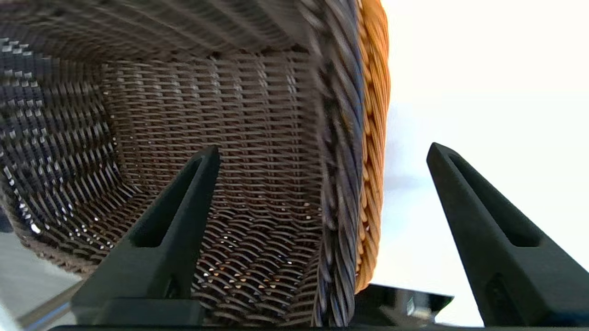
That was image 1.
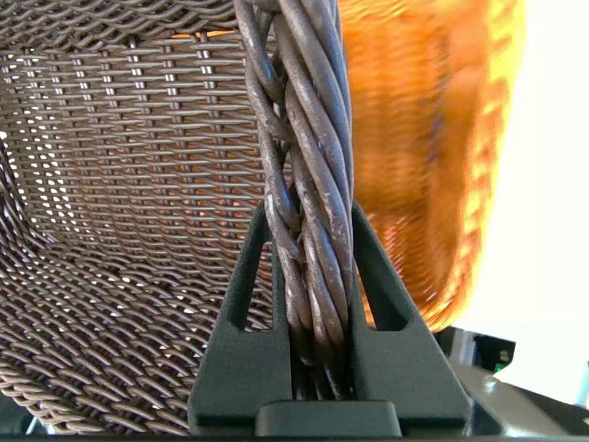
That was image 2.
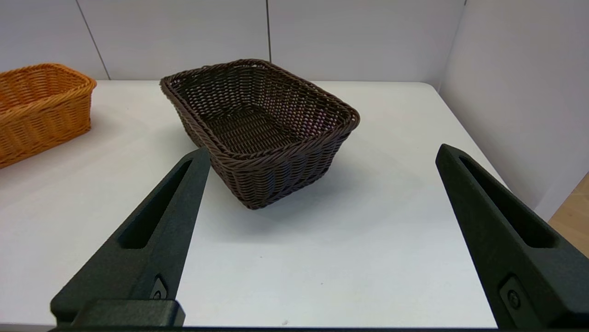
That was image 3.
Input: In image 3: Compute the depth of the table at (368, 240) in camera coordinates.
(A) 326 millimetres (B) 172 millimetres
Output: (A)
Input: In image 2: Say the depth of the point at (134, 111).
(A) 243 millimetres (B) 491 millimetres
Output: (A)
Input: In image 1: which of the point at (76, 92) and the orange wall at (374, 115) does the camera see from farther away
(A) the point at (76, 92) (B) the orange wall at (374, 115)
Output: (A)
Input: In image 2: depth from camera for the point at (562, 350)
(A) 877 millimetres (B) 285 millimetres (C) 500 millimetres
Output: (B)
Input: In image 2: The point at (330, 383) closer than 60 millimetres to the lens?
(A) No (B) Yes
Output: (A)
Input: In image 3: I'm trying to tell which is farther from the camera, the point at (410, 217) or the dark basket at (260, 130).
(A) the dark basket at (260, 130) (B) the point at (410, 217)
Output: (A)
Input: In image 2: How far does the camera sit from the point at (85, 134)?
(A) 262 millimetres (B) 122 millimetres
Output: (A)
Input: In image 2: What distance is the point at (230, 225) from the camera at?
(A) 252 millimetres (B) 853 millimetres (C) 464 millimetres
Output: (A)
